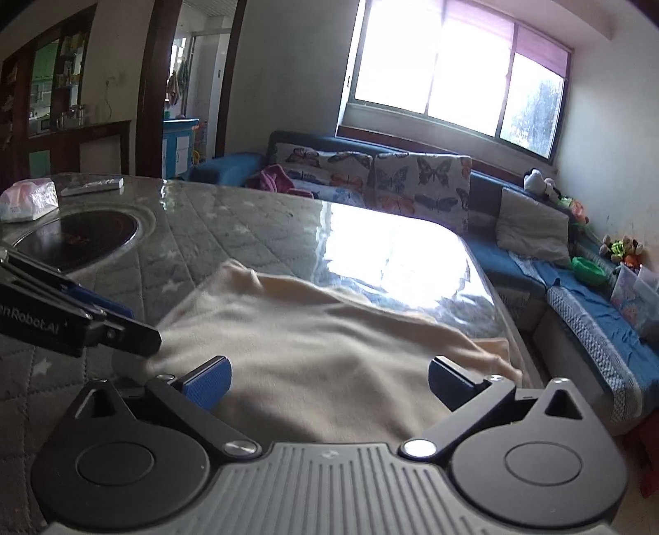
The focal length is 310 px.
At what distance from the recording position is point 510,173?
2.122m

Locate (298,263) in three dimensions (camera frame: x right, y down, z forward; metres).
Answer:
(-0.036, -0.027, 0.354)

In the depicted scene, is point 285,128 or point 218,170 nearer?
point 218,170

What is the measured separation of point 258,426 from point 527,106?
3.253 m

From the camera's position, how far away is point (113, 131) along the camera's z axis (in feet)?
5.783

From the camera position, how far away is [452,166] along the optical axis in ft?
5.466

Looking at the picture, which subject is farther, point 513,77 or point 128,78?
point 513,77

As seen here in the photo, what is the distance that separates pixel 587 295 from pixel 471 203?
0.955 meters

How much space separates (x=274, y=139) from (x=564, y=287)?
6.379 ft

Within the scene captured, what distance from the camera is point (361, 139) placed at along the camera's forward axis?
6.809 ft

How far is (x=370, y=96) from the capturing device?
231.5 cm

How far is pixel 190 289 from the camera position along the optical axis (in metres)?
0.270

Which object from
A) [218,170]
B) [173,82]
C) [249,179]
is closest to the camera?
[218,170]

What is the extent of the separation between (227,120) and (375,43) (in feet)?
4.883

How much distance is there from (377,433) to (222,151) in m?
2.252

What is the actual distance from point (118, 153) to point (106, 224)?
237.1cm

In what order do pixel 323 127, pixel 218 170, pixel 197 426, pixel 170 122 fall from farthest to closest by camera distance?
pixel 170 122
pixel 323 127
pixel 218 170
pixel 197 426

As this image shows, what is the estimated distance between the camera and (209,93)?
3.424 m

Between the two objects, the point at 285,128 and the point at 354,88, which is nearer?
the point at 285,128

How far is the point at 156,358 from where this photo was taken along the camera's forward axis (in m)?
0.160

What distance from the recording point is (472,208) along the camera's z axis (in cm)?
180.6

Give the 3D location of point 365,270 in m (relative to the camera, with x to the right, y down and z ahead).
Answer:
(0.043, -0.020, 0.368)

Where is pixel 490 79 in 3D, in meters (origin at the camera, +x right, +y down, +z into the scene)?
(1.466, -1.896, 2.030)
